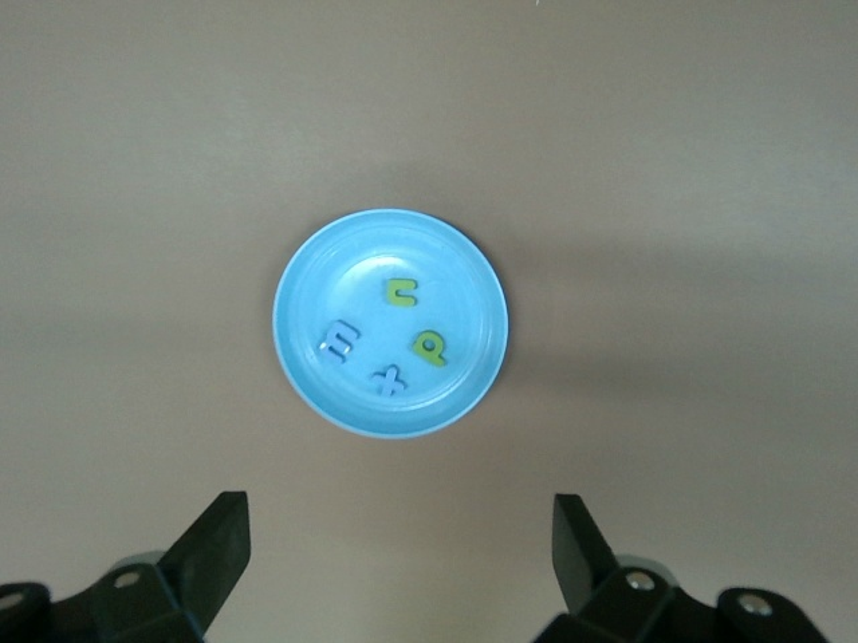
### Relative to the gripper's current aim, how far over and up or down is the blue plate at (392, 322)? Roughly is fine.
Left: 3 cm, then up: 4 cm.

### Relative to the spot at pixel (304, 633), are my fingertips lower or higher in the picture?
Higher.

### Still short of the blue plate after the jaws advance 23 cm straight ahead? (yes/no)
Yes.

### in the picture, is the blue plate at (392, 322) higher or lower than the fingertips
Higher.

